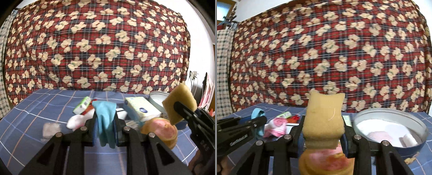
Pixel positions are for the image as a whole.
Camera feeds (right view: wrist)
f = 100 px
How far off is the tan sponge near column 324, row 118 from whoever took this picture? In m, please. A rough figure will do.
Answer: Depth: 0.09 m.
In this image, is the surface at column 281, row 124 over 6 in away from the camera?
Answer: Yes.
